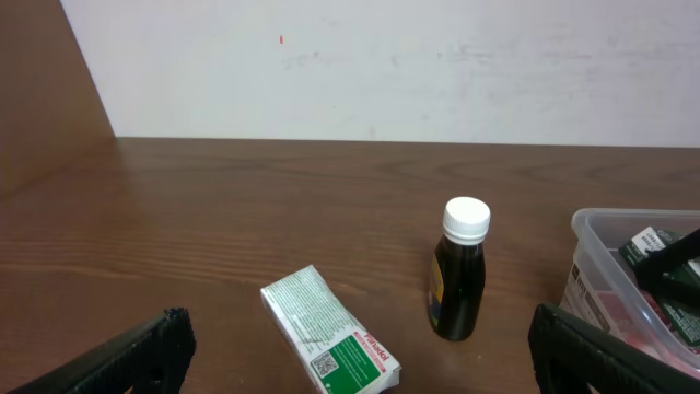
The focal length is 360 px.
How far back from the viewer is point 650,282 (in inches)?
7.65

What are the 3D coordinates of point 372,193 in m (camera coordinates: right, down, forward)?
(0.025, -0.006, 0.467)

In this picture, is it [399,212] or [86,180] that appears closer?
[399,212]

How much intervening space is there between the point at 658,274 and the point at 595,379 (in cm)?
17.6

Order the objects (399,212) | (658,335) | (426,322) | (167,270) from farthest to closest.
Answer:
(399,212), (167,270), (426,322), (658,335)

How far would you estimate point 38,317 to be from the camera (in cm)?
30.8

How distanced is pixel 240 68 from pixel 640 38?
0.580 metres

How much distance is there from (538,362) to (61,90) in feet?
2.415

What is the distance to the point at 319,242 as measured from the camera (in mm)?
384

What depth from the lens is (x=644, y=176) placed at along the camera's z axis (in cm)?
47.9

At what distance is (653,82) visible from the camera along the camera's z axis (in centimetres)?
50.5

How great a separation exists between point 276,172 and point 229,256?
0.188 m

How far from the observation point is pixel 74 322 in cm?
30.2

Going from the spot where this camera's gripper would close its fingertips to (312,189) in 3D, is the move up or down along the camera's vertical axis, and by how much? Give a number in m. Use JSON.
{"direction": "up", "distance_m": 0.044}

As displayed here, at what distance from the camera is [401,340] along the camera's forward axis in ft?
0.910

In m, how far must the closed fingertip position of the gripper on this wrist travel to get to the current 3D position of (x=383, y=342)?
0.201

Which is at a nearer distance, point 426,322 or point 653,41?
point 426,322

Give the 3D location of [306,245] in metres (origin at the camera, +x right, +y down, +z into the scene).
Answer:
(-0.049, 0.051, 0.381)

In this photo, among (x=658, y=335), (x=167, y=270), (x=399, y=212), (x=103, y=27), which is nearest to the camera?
(x=658, y=335)

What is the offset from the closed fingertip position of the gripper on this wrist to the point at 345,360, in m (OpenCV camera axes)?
(-0.004, 0.073, 0.137)

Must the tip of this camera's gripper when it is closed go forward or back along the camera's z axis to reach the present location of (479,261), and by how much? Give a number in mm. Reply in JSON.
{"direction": "forward", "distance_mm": 147}

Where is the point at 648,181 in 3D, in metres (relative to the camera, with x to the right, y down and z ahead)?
(0.395, -0.022, 0.470)

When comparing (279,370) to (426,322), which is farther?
(426,322)

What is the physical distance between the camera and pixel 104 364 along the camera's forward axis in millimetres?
68

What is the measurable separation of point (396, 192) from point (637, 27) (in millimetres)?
391

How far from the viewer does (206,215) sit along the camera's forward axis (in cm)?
43.8

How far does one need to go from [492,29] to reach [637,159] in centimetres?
29.1
